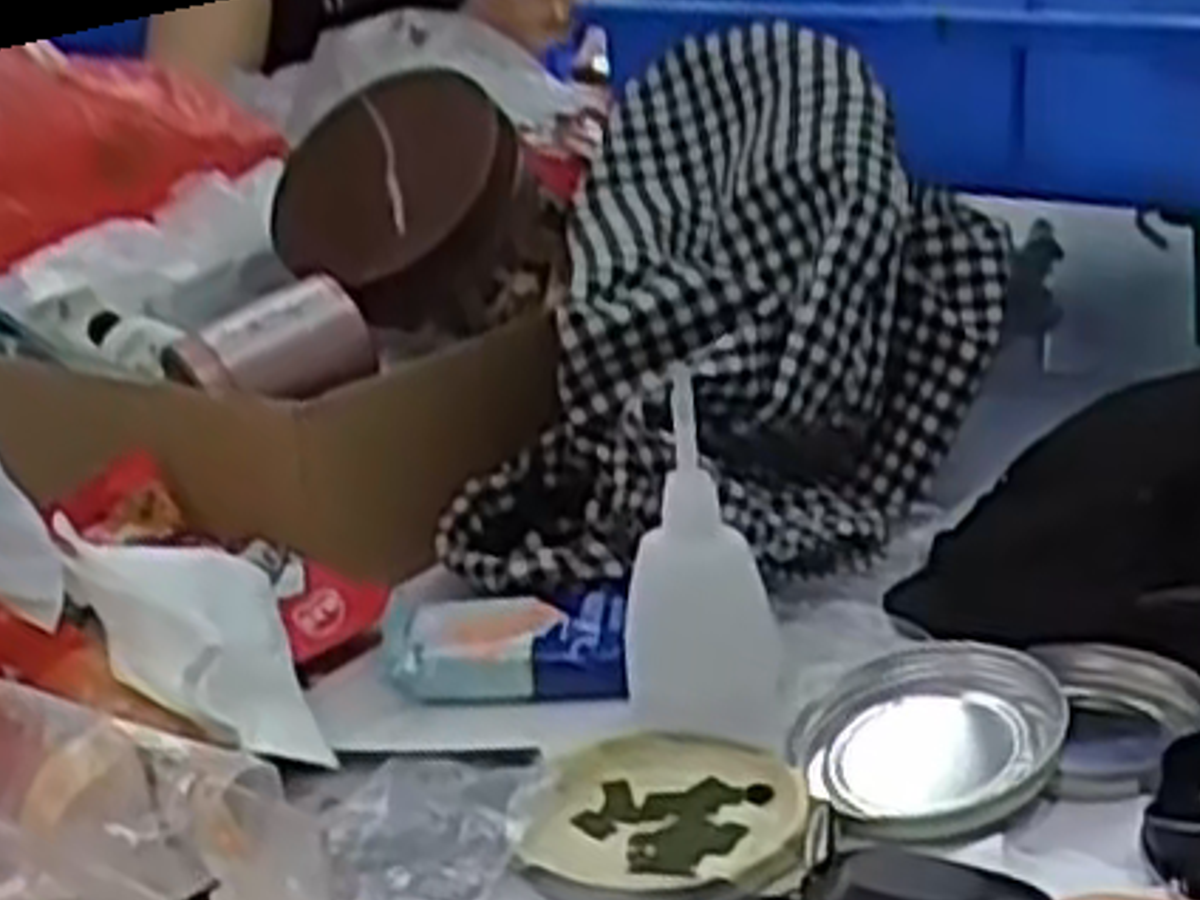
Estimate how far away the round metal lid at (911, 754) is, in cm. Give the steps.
Edge pixels: (788, 738), (1065, 738)
Actual size: about 7.9 cm
Size in pixels = 1065 - 788 = 277 px
Focal length: about 1860 px
Distance = focal length * actual size / size in pixels = 1860 * 7.9 / 277 = 53.0 cm
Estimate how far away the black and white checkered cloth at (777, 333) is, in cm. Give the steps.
Edge pixels: (806, 25), (574, 594)
Actual size: about 22.7 cm
Size in pixels = sqrt((806 - 574)^2 + (594 - 25)^2) = 614 px
Distance = focal length * actual size / size in pixels = 1860 * 22.7 / 614 = 68.8 cm
